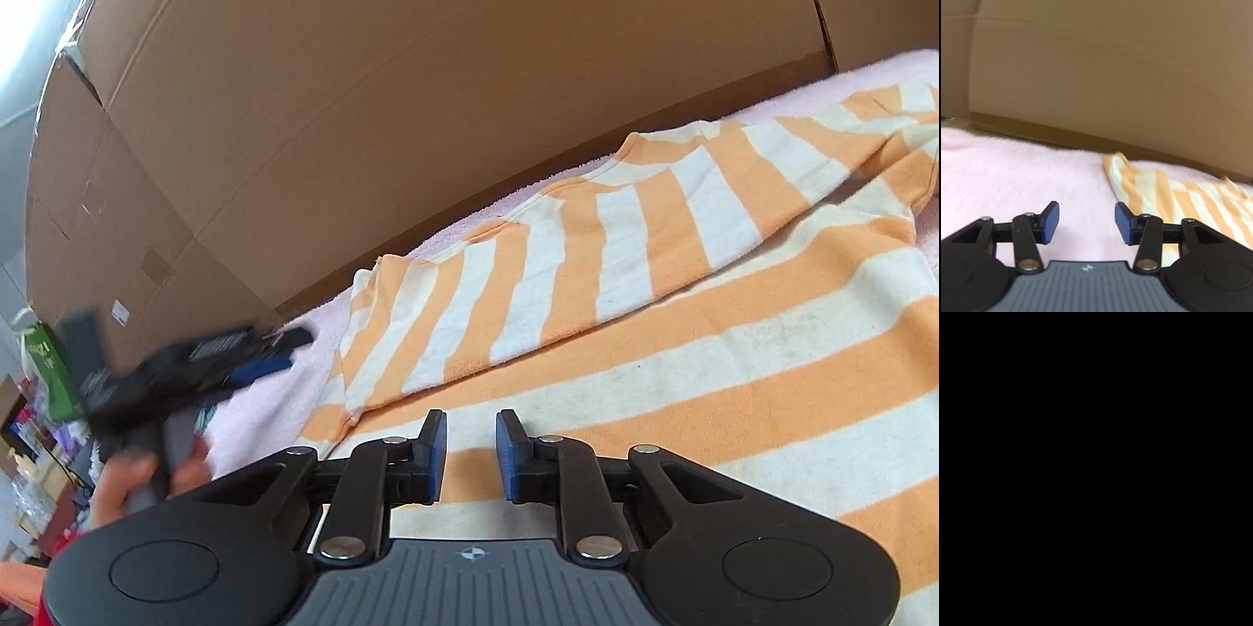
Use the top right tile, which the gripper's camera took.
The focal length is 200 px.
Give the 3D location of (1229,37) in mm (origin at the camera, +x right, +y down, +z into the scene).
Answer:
(206, -182, 219)

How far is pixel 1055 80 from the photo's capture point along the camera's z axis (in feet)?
0.825

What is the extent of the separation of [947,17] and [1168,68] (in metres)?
0.342

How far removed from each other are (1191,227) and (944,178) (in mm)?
192

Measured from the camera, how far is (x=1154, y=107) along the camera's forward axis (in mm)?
285

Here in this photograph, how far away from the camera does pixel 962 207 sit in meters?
0.126

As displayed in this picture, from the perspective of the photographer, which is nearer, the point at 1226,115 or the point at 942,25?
the point at 942,25

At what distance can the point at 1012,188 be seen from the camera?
0.162 meters

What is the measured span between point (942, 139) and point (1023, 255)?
0.197 meters

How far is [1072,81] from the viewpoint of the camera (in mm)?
254

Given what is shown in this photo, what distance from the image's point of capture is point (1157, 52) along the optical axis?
23.7cm

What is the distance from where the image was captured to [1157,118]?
0.971 feet

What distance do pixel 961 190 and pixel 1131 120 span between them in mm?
241

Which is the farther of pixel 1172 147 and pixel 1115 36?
pixel 1172 147

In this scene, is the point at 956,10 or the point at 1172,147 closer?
the point at 956,10

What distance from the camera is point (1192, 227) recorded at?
0.093 meters

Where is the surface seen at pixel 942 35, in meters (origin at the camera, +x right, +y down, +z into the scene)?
(-0.233, -0.185, 0.194)

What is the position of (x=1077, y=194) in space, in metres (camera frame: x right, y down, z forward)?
(-0.017, 0.035, 0.181)

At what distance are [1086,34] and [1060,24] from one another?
0.118 feet

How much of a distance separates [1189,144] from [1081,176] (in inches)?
8.73

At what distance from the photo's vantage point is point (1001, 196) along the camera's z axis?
150 millimetres
